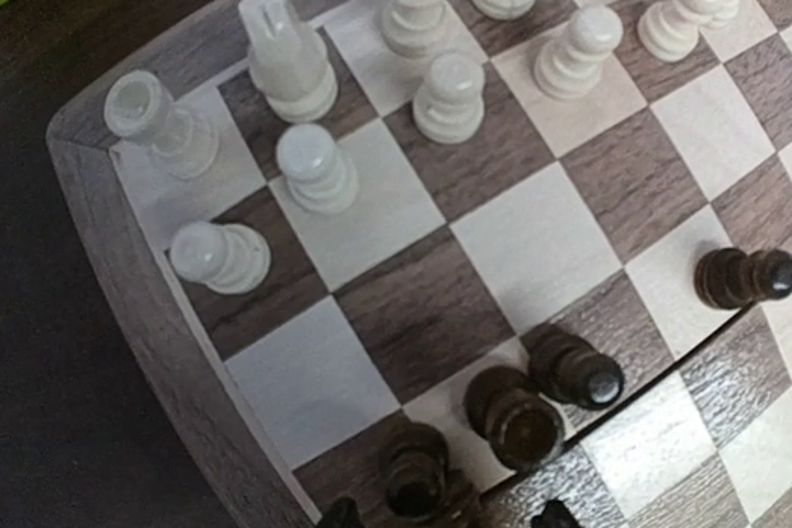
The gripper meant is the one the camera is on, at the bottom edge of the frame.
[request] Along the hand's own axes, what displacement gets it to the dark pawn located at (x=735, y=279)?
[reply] Right by 0.065 m, up by 0.040 m, forward by 0.030 m
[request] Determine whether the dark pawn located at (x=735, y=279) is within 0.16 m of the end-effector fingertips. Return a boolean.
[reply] True
